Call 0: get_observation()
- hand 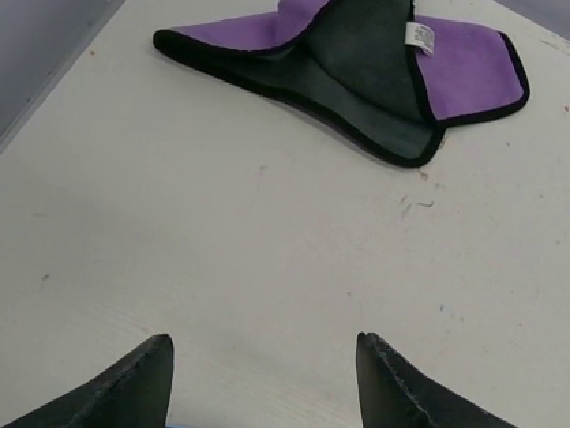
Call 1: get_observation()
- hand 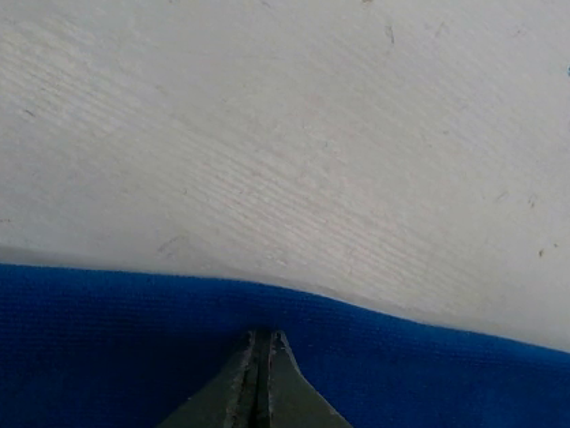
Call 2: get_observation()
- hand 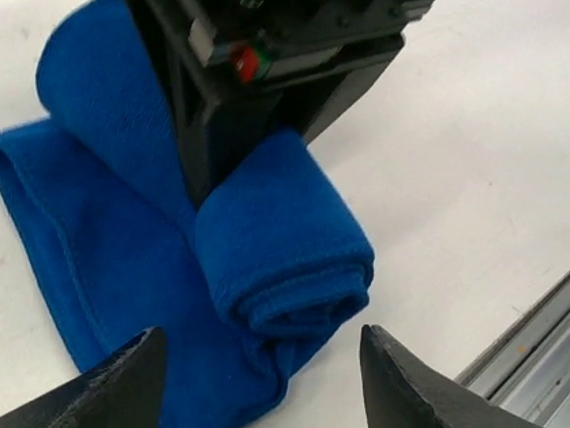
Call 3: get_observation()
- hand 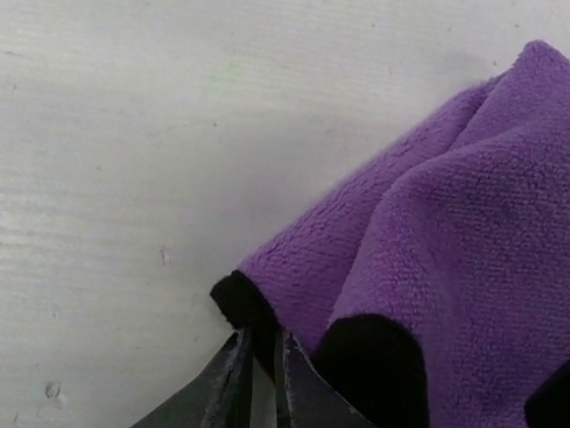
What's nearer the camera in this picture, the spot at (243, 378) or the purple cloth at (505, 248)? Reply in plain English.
The spot at (243, 378) is nearer the lens.
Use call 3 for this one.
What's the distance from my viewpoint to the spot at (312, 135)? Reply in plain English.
Estimated at 17.7 cm.
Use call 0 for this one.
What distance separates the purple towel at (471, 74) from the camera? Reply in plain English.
About 51.2 cm from the camera.
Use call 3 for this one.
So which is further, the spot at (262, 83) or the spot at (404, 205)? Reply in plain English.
That would be the spot at (262, 83).
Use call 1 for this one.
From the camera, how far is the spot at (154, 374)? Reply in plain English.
14.0 cm.
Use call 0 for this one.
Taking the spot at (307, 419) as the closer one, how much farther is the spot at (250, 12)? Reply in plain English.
Looks like 13.6 cm.
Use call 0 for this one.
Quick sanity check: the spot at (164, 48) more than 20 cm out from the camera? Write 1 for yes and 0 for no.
1
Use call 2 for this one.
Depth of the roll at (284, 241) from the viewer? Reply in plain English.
It's roughly 16.0 cm from the lens.
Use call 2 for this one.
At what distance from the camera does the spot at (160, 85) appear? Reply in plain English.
Depth: 18.2 cm.
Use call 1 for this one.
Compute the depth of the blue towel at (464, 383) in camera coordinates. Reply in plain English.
That's 16.5 cm.
